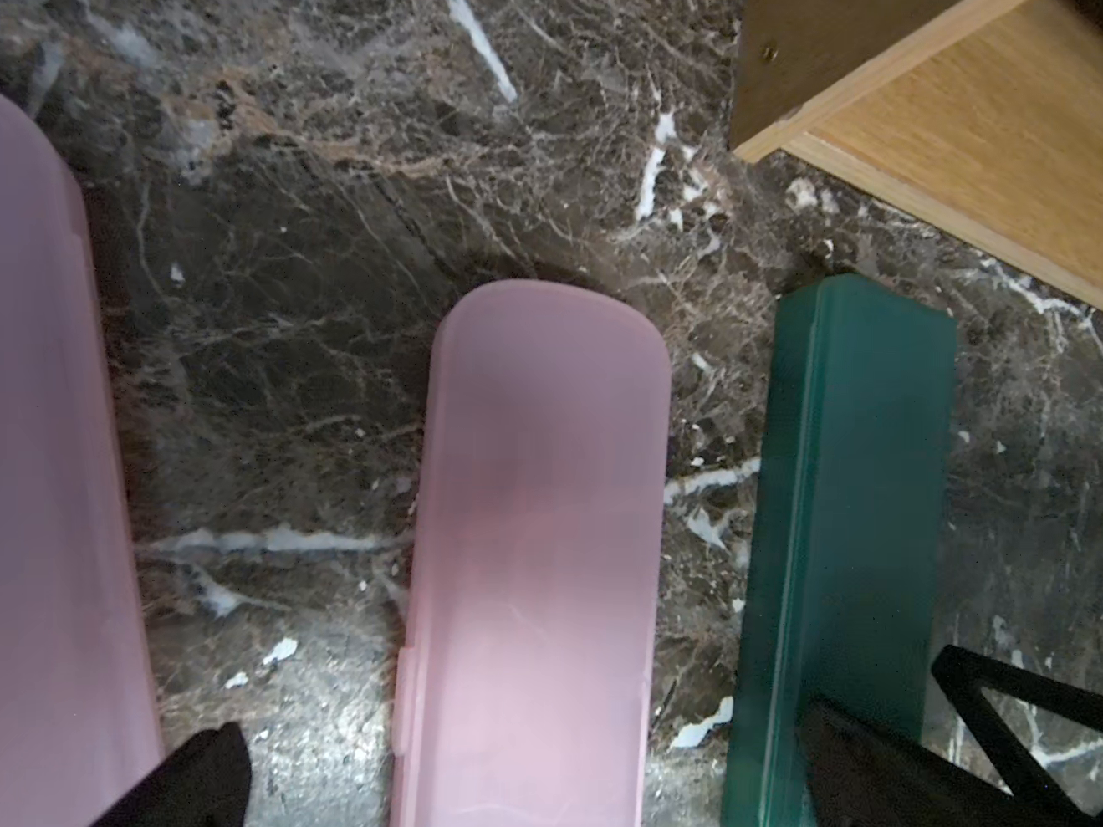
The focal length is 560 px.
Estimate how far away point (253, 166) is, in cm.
14.6
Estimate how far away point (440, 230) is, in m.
0.17
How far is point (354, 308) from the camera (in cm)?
15.6
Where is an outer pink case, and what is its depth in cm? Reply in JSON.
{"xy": [528, 655], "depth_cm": 15.6}
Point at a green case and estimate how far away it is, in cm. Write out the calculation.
Location: (862, 363)
Edge pixels: (748, 575), (934, 595)
Span in pixels = √((934 - 748)² + (595 - 575)²) = 187 px
Physical span ≈ 6.9 cm
Depth = focal length · physical span / span in pixels = 560 · 6.9 / 187 = 20.7 cm
